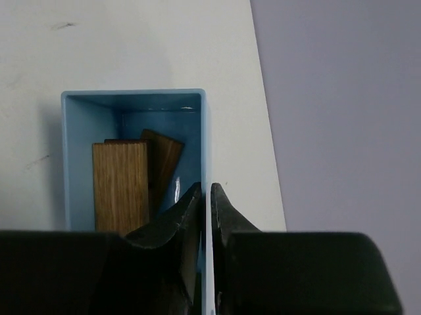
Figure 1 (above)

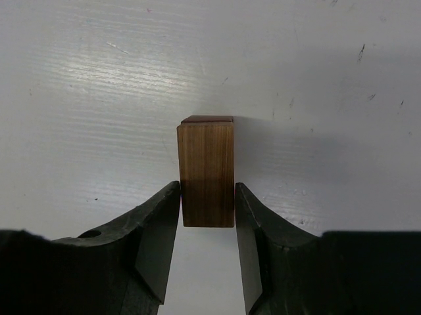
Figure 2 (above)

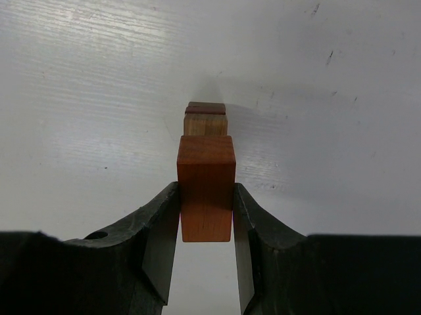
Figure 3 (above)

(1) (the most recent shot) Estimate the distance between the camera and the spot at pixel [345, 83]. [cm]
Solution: Roughly 21.1 centimeters.
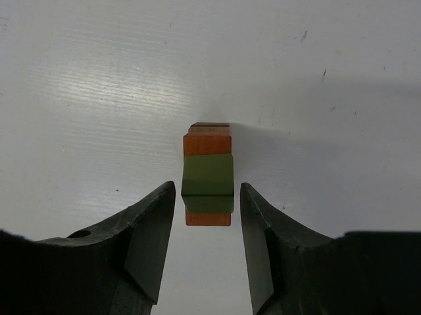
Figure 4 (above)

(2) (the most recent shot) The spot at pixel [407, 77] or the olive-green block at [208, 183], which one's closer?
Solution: Looks like the olive-green block at [208, 183].
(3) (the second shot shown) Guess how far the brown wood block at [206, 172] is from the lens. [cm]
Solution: Approximately 13.7 centimeters.
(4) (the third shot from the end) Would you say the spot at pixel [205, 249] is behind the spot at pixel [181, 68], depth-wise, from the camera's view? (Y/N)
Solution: Y
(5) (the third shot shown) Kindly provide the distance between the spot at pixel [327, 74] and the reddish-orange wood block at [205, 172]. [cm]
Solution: Best guess: 14.2 centimeters.
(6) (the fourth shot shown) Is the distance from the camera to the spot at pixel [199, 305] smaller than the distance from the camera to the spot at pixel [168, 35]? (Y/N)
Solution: N
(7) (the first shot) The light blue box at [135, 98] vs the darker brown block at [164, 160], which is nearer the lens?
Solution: The light blue box is in front.
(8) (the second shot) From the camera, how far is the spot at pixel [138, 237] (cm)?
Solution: Depth: 7.3 centimeters.
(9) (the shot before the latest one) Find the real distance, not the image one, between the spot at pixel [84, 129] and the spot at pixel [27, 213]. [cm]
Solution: Just about 11.5 centimeters.
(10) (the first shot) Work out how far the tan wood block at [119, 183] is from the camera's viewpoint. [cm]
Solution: Approximately 14.5 centimeters.
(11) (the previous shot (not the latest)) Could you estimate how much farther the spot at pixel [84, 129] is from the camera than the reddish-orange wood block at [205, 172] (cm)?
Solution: Looks like 8.8 centimeters.
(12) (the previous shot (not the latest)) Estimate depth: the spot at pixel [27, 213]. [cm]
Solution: 25.5 centimeters or so.
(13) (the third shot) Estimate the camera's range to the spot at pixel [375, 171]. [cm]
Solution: Roughly 24.7 centimeters.
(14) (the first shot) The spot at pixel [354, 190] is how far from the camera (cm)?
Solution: 40.3 centimeters.
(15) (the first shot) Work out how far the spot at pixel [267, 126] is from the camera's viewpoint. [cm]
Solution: I'd estimate 40.5 centimeters.
